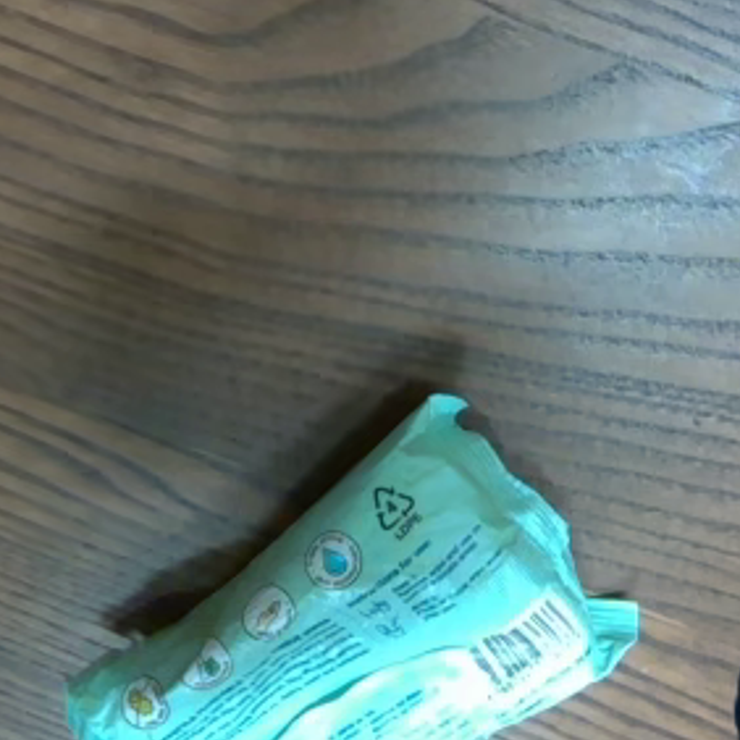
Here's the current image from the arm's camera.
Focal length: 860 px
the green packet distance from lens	19 cm
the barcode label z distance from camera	20 cm
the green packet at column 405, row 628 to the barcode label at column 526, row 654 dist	3 cm
